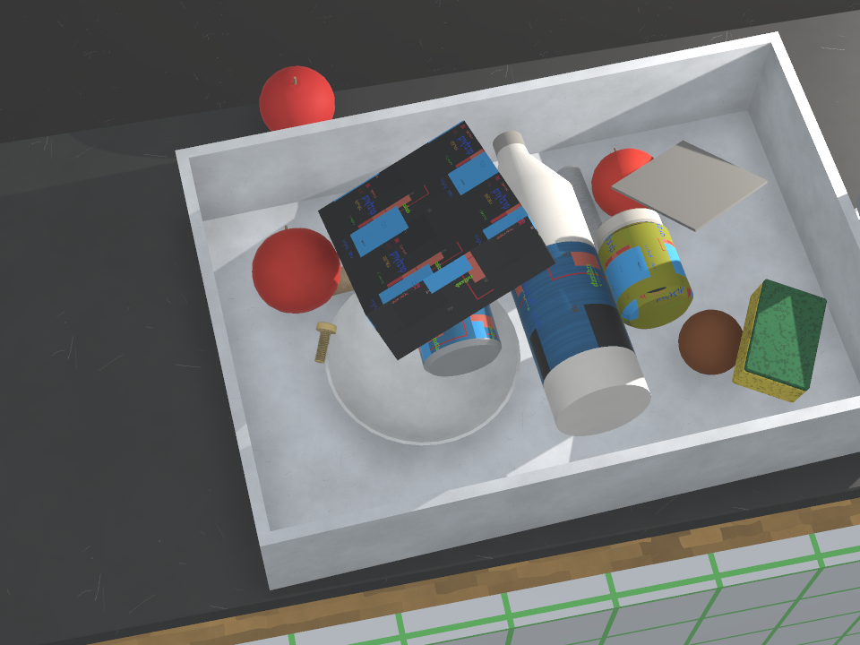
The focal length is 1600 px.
<question>please estimate depth for the box at (434, 240)
In feet, please.</question>
<answer>4.5 ft</answer>
<question>How far into the scene is the surface at (360, 310), counting from the camera? In feet, please.</question>
<answer>5.0 ft</answer>
<question>Tell me how far into the scene the tile at (689, 185) sits, measured from the camera. In feet, please.</question>
<answer>5.0 ft</answer>
<question>please estimate depth for the bolt at (323, 339)
In feet, please.</question>
<answer>4.9 ft</answer>
<question>How much further from the lens than the jar at (642, 269) is the surface at (426, 582)? In feet, please.</question>
<answer>2.4 ft</answer>
<question>The surface at (320, 37) vs the surface at (313, 87): is the first one farther from the camera?</question>
<answer>yes</answer>
<question>If I'm looking through this camera, how far away is the surface at (835, 198)? In feet, please.</question>
<answer>4.9 ft</answer>
